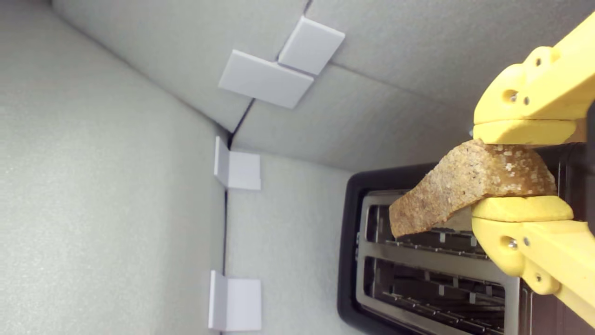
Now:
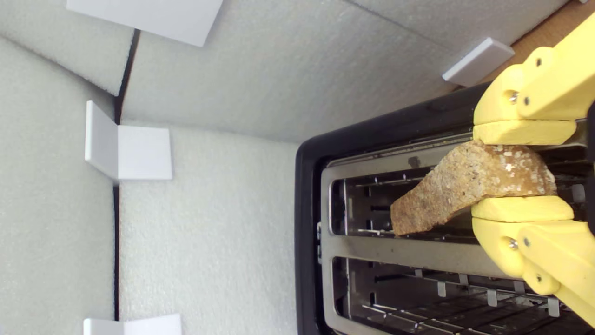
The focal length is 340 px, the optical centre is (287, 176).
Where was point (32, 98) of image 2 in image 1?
[189, 135]
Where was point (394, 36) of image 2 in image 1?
[427, 106]
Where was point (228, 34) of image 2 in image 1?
[309, 102]
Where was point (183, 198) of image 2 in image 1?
[267, 204]
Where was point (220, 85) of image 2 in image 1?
[298, 130]
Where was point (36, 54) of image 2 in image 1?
[192, 107]
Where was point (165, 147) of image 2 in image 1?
[259, 169]
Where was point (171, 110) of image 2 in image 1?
[264, 143]
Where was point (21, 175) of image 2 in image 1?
[183, 181]
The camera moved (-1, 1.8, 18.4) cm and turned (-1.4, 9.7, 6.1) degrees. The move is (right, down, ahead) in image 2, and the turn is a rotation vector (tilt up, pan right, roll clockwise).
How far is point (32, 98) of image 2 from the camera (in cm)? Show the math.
In image 1: (189, 135)
Lens distortion: small
With the camera's turn undone = (189, 135) rotated by (1.4, -9.7, -6.1) degrees = (118, 138)
Shift in x = 118 - 32 = 86 px
Pixels from centre = 118 - 287 = -169 px
Depth = (focal length × move right - pixels from centre × move ahead) / shift = (340 × (-1) - (-169) × 18.4) / 86 = (-340 - (-3109.6)) / 86 = 2769.6 / 86 = 32.2 cm
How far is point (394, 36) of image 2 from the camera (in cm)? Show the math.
In image 1: (427, 106)
Lens distortion: small
With the camera's turn undone = (427, 106) rotated by (1.4, -9.7, -6.1) degrees = (356, 90)
Shift in y = 90 - 36 = 54 px
Pixels from centre = 90 - 176 = -86 px
Depth = (focal length × move down - pixels from centre × move ahead) / shift = (340 × 1.8 - (-86) × 18.4) / 54 = (612 - (-1582.4)) / 54 = 2194.4 / 54 = 40.6 cm
